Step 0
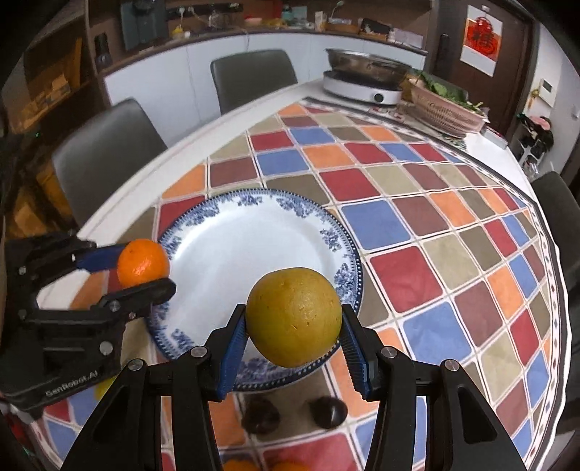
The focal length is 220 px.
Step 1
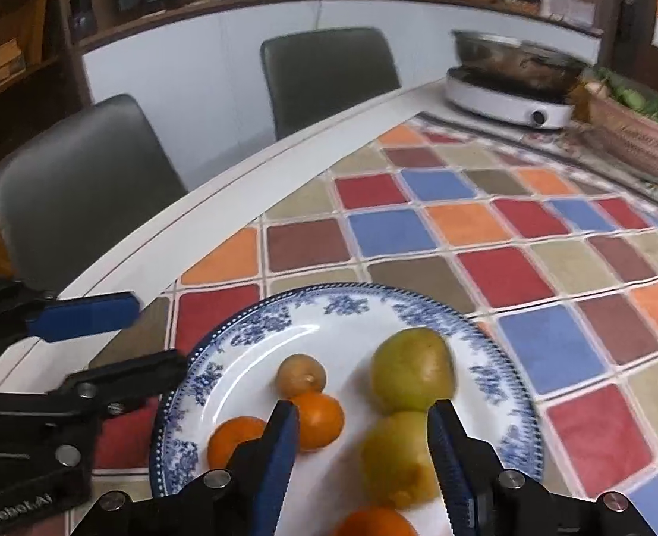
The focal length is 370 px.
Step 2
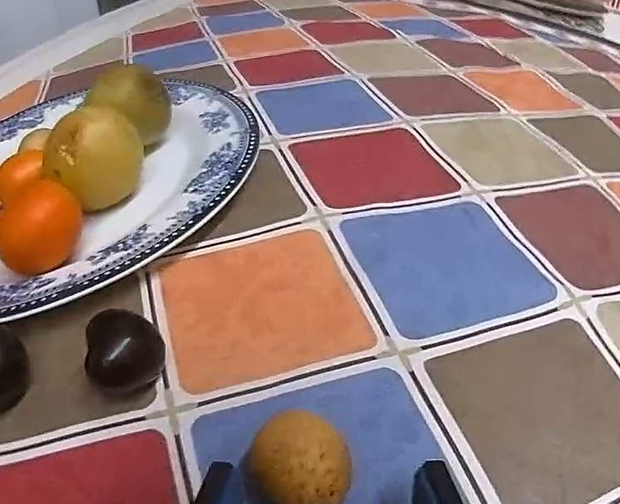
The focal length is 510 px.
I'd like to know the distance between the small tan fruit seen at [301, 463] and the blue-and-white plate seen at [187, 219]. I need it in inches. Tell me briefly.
Estimated: 5 inches.
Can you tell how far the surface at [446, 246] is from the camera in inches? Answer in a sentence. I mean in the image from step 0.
Its depth is about 9 inches.
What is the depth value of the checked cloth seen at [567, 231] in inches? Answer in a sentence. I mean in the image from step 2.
It's about 8 inches away.
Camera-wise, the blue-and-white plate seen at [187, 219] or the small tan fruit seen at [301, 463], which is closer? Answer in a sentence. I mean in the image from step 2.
The small tan fruit is closer to the camera.
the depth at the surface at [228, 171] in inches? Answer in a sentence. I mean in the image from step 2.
The surface at [228, 171] sits about 9 inches away.
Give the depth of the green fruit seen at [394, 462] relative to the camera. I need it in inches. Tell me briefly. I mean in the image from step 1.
Around 5 inches.
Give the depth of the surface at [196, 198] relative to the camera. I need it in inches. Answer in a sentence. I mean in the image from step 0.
It's about 11 inches away.
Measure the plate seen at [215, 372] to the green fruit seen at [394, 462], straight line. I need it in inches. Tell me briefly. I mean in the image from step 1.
Looks like 5 inches.
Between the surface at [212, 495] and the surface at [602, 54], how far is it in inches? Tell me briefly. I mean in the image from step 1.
Just about 78 inches.
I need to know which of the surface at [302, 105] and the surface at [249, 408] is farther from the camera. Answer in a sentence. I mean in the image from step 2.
The farther one is the surface at [302, 105].
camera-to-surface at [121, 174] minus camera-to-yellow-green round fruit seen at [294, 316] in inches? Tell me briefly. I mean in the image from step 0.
About 17 inches further away.
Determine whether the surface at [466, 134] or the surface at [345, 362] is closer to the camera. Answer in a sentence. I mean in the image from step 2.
It's the surface at [345, 362].
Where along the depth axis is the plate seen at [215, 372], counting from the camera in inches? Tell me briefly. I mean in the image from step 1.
Close to 8 inches.
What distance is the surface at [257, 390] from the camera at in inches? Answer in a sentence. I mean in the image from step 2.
That's 6 inches.
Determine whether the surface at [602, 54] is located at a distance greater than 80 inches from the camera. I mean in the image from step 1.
No.
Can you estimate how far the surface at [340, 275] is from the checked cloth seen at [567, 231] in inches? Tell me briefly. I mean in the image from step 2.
Somewhere around 4 inches.
